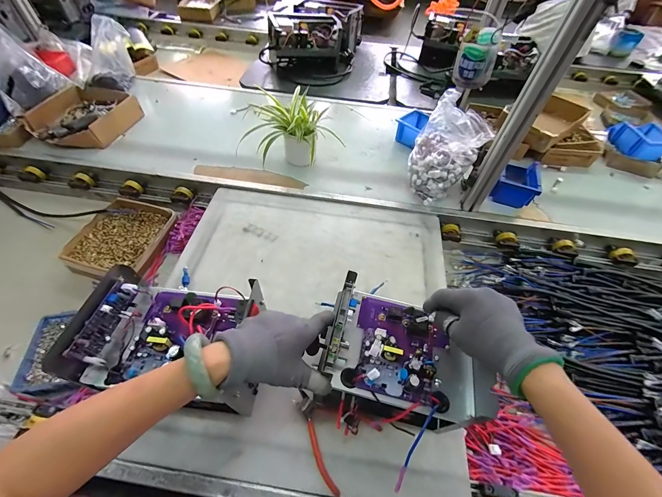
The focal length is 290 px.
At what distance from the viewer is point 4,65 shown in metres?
0.878

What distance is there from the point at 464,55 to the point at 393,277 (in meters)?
0.418

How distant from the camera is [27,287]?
74.7 centimetres

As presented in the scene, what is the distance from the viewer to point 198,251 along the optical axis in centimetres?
68.2

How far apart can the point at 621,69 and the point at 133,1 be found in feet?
8.355

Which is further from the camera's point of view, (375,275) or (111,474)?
(375,275)

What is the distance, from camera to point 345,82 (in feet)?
3.889

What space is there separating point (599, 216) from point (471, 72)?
2.147 feet

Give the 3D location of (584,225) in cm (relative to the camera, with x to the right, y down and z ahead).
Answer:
(71.3, -6.6, 82.0)

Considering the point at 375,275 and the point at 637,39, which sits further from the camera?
the point at 637,39

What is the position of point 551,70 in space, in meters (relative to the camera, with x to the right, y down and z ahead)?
(0.377, -0.304, 0.499)

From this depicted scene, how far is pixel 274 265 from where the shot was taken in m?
0.658

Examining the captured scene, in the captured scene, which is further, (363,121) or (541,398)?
(363,121)

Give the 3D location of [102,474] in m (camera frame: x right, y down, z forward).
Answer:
(-0.334, 0.330, 0.428)

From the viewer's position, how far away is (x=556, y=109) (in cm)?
91.0

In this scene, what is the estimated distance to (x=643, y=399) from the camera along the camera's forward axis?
0.537 meters

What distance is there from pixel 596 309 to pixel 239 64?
175.0 cm

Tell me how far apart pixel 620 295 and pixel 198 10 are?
206.7cm

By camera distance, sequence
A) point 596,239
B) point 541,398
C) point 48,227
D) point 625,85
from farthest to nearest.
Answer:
point 625,85, point 48,227, point 596,239, point 541,398

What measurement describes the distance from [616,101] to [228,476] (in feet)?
6.391

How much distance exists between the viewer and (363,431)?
475mm

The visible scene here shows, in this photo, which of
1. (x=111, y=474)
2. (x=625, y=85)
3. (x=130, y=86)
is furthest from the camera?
(x=625, y=85)

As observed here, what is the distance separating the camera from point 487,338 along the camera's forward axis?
12.11 inches
